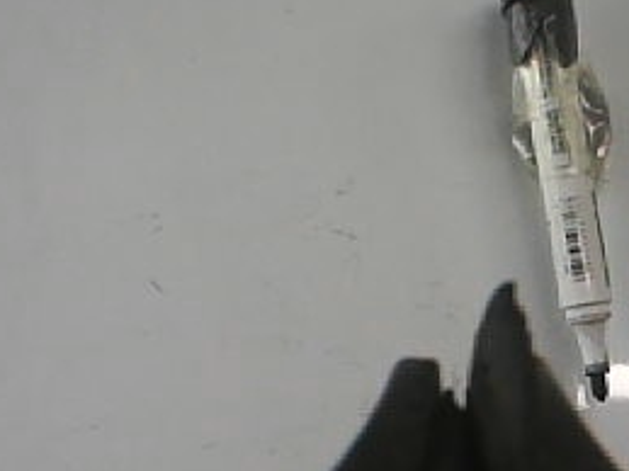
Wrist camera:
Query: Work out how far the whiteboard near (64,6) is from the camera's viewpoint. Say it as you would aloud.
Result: Thirty-eight centimetres.
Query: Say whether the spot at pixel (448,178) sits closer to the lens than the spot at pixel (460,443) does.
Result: No.
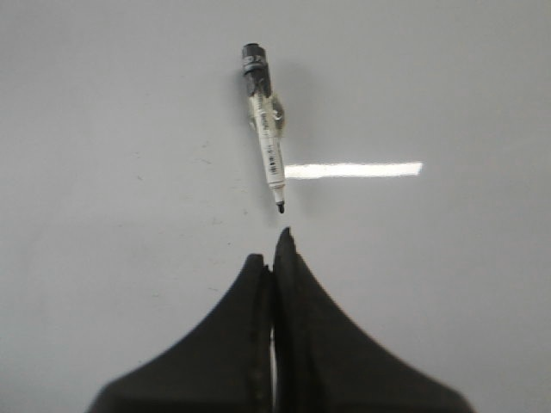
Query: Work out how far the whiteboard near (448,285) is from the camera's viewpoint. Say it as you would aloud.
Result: Thirty-six centimetres.
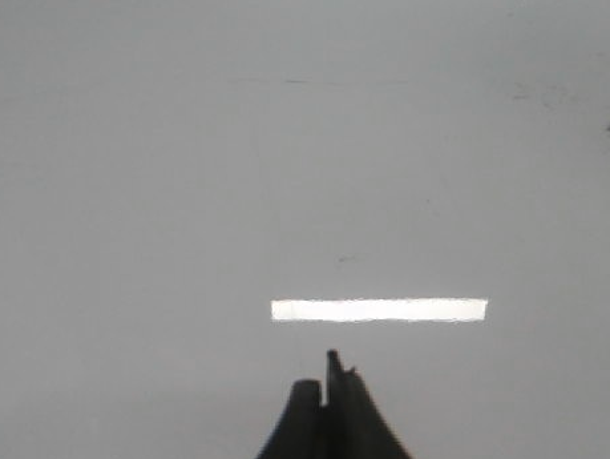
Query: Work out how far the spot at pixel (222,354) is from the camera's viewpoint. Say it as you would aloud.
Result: Thirty-three centimetres.
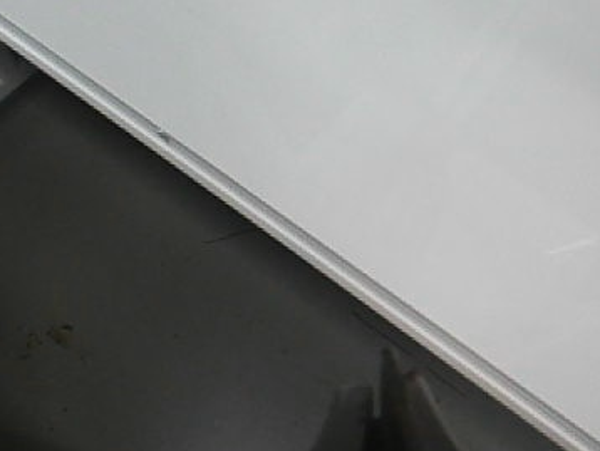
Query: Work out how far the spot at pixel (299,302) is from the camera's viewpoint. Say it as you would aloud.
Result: One hundred nineteen centimetres.
